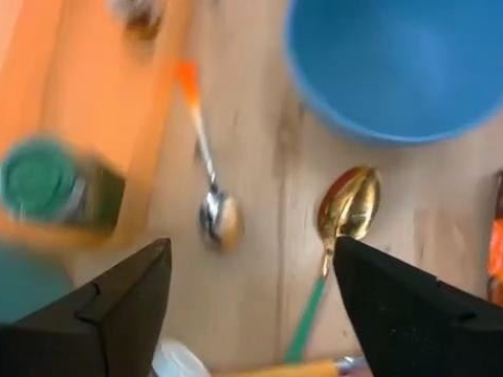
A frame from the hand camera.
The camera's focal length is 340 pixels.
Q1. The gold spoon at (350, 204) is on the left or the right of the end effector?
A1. Right, I think.

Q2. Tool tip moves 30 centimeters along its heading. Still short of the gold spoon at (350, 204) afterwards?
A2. No.

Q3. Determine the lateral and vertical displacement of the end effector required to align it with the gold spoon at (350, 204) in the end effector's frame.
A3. Shift 7.9 centimeters right and 3.5 centimeters down.

